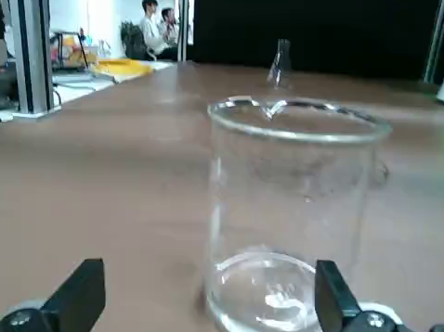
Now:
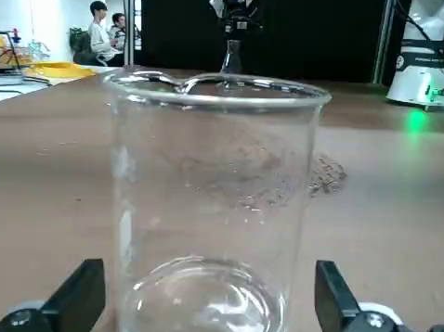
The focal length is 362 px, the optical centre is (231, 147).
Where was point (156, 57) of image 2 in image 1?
[207, 53]
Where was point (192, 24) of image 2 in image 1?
[243, 22]
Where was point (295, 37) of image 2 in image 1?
[345, 34]
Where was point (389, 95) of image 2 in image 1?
[439, 96]
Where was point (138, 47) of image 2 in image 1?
[190, 43]
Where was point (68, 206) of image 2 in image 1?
[157, 190]
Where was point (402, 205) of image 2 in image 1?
[442, 203]
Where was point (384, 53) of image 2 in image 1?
[437, 50]
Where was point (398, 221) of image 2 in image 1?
[437, 216]
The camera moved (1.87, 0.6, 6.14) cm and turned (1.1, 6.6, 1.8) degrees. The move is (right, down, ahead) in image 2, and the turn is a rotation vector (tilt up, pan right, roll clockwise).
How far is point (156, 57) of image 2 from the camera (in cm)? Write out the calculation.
Match in image 1: (207, 53)
Lens distortion: small
Corrected for the turn = (207, 53) rotated by (-1.1, -6.6, -1.8) degrees = (162, 61)
Shift in x = 162 − 156 = 6 px, too small to triangulate
Depth ≈ 166.8 cm
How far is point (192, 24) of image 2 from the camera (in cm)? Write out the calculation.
Match in image 1: (243, 22)
Lens distortion: small
Corrected for the turn = (243, 22) rotated by (-1.1, -6.6, -1.8) degrees = (197, 30)
Shift in y = 30 − 24 = 6 px, too small to triangulate
Depth ≈ 162.0 cm
